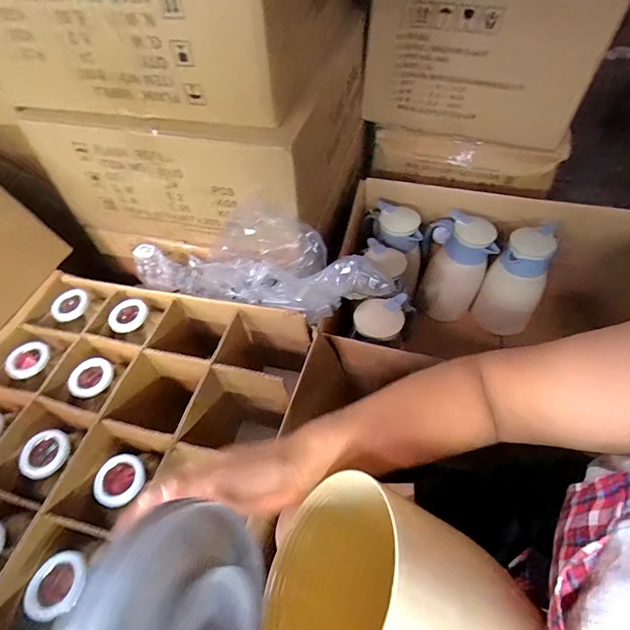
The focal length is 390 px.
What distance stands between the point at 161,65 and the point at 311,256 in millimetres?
340

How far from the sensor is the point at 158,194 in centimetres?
64.7

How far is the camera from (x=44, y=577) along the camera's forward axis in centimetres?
41.2

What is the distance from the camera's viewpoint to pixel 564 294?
3.268 feet

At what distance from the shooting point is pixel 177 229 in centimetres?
71.3

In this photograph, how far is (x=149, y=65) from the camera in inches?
20.24

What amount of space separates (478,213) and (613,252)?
12.25 inches

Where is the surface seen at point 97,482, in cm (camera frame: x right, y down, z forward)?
(-26.0, 20.0, 47.3)

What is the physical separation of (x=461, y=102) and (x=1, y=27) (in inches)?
33.63

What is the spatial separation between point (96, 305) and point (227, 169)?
13.12 inches

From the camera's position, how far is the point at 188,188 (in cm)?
62.6

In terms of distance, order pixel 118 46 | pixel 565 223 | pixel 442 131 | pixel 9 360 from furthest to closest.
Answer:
pixel 442 131 > pixel 565 223 > pixel 9 360 > pixel 118 46

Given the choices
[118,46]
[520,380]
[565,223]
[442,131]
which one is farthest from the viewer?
[442,131]

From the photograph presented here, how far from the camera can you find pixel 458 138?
0.990m

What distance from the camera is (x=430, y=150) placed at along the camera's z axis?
1012 mm

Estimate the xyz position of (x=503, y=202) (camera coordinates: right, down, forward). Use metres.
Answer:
(0.418, -0.249, 0.875)

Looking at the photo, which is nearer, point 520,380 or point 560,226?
point 520,380

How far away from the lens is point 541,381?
314 mm

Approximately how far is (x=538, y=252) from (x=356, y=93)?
540mm

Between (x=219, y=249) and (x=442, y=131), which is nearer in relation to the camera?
(x=219, y=249)

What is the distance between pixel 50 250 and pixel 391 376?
2.023 ft

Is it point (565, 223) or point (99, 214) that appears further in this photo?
point (565, 223)

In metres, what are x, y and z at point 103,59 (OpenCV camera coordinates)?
(-0.280, -0.339, 0.523)
